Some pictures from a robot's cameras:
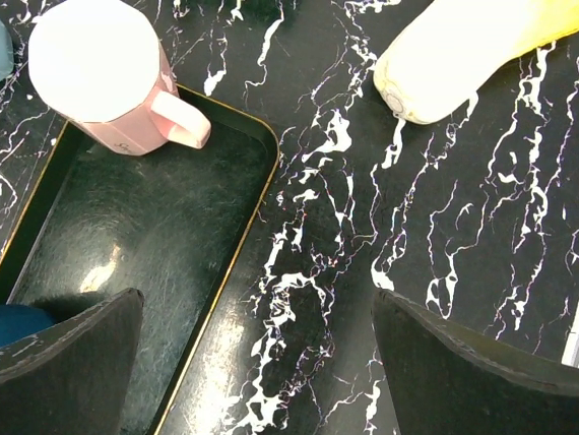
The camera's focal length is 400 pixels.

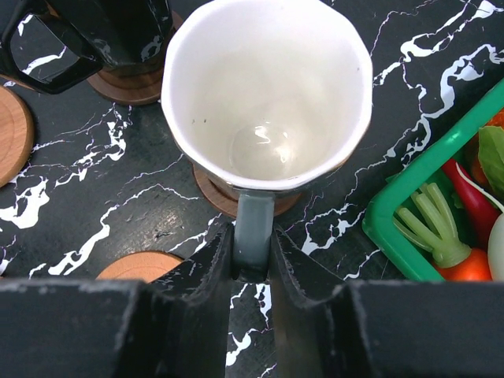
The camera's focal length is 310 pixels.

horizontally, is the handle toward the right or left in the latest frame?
Left
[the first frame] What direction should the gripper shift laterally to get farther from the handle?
Right
